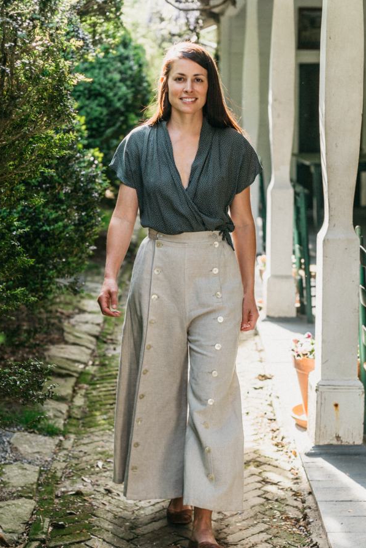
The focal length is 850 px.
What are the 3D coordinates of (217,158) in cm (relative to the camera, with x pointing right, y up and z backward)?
(15, 50, -364)

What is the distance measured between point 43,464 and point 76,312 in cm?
368

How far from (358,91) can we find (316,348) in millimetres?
1395

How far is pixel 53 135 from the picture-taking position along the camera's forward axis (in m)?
4.60

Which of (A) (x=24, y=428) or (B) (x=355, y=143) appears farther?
(A) (x=24, y=428)

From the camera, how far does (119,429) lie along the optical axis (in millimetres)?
3852

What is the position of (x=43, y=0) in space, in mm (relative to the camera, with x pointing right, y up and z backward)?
(-726, 1423, -4396)

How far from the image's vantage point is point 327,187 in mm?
4470

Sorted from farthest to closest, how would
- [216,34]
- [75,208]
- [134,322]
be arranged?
[216,34] → [75,208] → [134,322]

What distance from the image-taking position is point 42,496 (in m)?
4.41

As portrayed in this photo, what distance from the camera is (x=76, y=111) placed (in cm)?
500

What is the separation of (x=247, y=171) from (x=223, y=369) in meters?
0.87

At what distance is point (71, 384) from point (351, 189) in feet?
9.36

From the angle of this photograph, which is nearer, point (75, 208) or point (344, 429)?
point (344, 429)

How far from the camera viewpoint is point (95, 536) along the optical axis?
3914 mm

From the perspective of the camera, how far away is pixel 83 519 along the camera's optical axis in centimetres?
411

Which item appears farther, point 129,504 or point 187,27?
point 187,27

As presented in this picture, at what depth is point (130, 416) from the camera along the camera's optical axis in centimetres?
386

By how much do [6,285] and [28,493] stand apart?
114 cm

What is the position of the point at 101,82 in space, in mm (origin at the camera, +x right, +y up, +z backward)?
(-1016, 2383, -10566)

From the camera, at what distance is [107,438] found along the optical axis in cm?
529

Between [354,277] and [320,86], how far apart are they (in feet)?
3.34

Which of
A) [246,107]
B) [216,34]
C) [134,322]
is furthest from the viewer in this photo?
[216,34]
